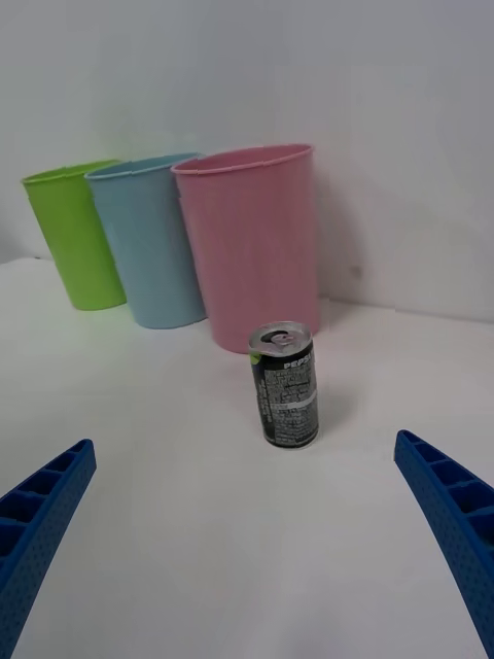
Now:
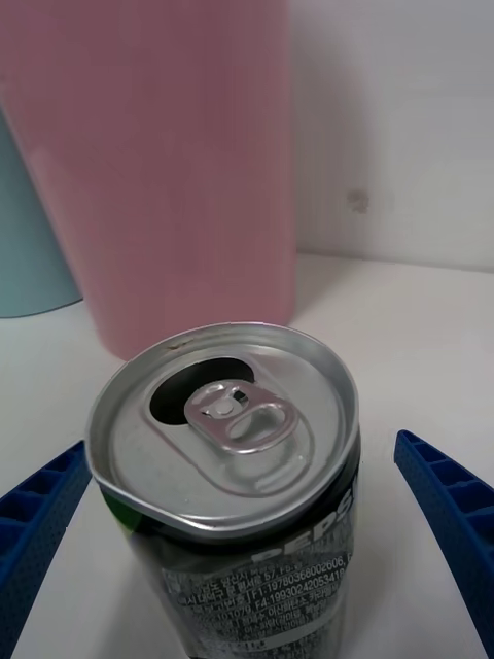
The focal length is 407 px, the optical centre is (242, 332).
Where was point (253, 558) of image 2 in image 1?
[285, 367]
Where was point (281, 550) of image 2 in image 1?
[291, 366]
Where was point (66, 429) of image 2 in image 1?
[203, 376]
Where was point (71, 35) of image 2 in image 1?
[230, 220]
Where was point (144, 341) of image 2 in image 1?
[239, 339]
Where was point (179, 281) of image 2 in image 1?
[259, 311]
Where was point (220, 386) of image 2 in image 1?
[279, 335]
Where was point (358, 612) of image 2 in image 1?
[323, 431]
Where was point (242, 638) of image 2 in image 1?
[281, 402]
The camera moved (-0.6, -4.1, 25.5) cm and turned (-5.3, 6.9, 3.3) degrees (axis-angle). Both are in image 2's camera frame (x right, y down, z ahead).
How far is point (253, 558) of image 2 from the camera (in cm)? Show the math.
Same point in image 1: (285, 367)
Lens distortion: small
Without the rotation = (285, 367) rotated by (5.3, -6.9, -3.3) degrees = (237, 328)
Shift in y = 328 − 558 = -230 px
Pixels from centre = 328 − 332 = -4 px
Depth = (focal length × move down − pixels from centre × move ahead) ÷ shift = (407 × (-4.1) − (-4) × 25.5) ÷ (-230) = (-1668.7 − (-102)) ÷ (-230) = -1566.7 ÷ (-230) = 6.8 cm
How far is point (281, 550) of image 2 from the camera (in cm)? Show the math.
Same point in image 1: (291, 366)
Lens distortion: small
Without the rotation = (291, 366) rotated by (5.3, -6.9, -3.3) degrees = (242, 327)
Shift in y = 327 − 550 = -223 px
Pixels from centre = 327 − 332 = -5 px
Depth = (focal length × move down − pixels from centre × move ahead) ÷ shift = (407 × (-4.1) − (-5) × 25.5) ÷ (-223) = (-1668.7 − (-127.5)) ÷ (-223) = -1541.2 ÷ (-223) = 6.9 cm
